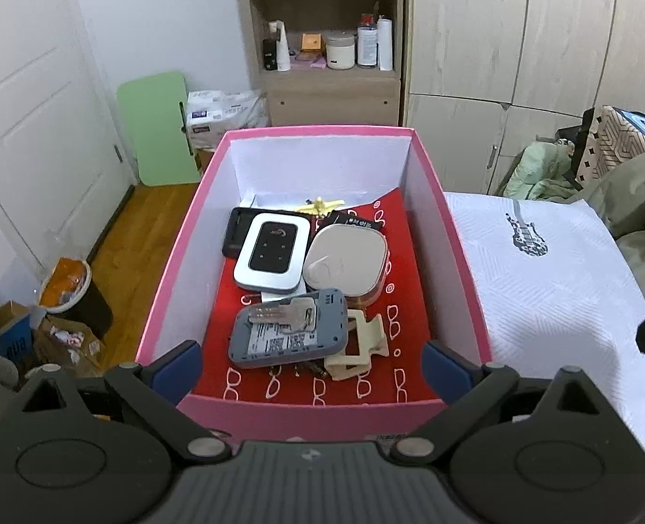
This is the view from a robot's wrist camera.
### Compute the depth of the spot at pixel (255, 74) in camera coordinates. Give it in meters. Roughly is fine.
1.09 m

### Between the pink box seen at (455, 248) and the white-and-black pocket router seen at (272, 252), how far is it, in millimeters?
164 mm

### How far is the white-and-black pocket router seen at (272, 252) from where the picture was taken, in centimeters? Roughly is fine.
32 cm

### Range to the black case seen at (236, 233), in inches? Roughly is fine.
14 in

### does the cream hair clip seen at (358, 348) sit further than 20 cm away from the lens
yes

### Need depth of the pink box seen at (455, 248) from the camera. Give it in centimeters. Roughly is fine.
24 cm

